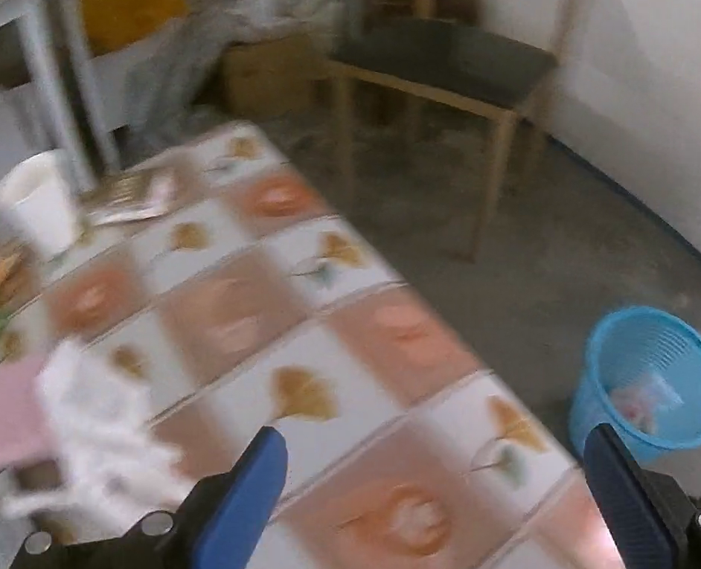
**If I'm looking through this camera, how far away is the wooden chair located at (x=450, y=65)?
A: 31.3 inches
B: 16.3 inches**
A: 31.3 inches

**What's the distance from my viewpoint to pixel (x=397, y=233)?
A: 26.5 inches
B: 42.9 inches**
B: 42.9 inches

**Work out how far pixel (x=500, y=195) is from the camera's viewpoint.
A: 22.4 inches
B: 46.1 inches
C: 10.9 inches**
B: 46.1 inches

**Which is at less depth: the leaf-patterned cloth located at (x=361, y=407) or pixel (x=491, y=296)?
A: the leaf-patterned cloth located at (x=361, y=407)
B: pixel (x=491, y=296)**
A: the leaf-patterned cloth located at (x=361, y=407)

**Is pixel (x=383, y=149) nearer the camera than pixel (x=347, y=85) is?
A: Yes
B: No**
B: No

